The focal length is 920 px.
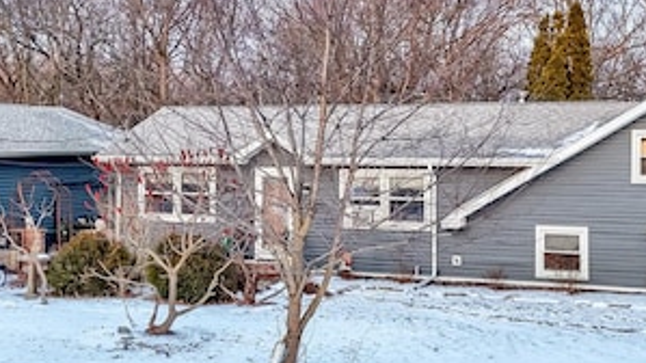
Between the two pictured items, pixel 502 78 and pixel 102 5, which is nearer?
pixel 102 5

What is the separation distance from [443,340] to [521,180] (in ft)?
17.1

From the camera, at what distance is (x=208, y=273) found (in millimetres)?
13114

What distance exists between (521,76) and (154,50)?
19401mm

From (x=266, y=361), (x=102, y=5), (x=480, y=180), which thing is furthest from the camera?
(x=102, y=5)

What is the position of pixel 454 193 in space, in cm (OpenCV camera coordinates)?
(228, 20, 1634)

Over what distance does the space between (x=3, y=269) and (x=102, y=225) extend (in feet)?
6.54

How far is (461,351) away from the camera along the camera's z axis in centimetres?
1065

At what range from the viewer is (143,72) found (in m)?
9.32

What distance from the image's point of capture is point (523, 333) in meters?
11.8

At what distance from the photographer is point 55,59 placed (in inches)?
1144

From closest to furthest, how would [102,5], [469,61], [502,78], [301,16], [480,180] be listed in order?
[301,16], [469,61], [480,180], [102,5], [502,78]

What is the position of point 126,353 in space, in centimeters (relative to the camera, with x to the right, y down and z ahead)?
(-213, 186, 982)

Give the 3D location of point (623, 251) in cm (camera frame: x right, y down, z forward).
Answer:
(490, 114, 1563)

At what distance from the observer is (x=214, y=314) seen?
1265 centimetres

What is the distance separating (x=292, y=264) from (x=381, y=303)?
584 centimetres

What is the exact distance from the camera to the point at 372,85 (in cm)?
817

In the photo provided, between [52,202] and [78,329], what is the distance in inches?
341

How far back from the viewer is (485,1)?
21.5 m

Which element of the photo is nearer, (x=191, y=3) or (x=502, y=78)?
(x=191, y=3)

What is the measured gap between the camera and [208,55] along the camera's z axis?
27.2ft

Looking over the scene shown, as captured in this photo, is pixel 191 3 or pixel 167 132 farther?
pixel 167 132

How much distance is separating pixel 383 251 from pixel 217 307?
4.32 m
